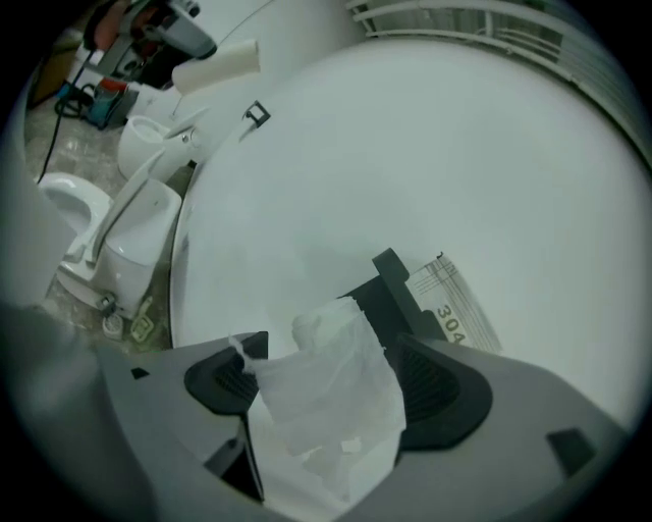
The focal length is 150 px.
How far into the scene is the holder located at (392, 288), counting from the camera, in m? 0.115 metres.
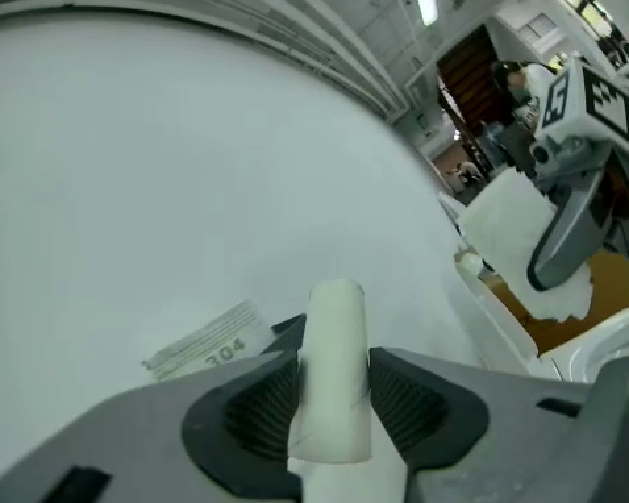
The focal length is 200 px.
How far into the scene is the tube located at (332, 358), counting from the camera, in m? 0.108 metres.
